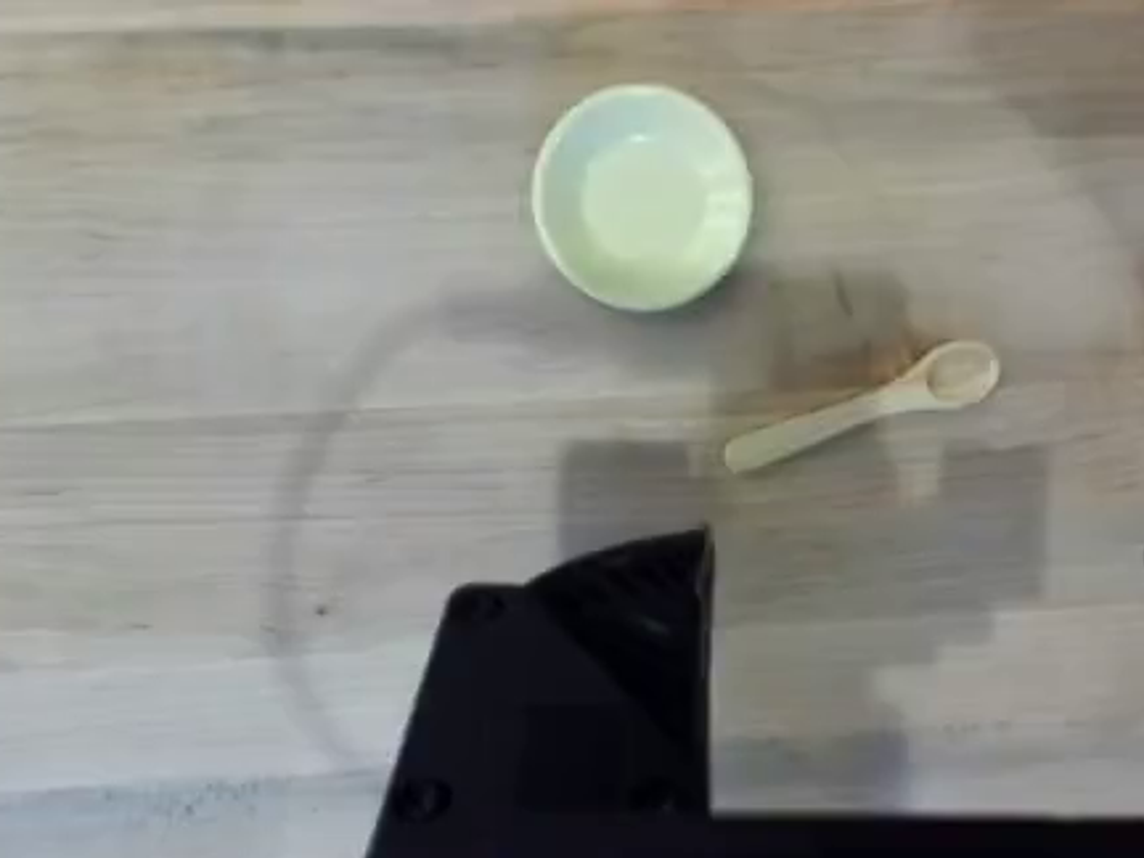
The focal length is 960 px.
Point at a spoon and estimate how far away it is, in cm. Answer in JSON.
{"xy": [952, 380], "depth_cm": 37.4}
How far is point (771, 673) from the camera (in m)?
0.384
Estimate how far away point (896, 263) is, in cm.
37.2
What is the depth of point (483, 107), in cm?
35.6
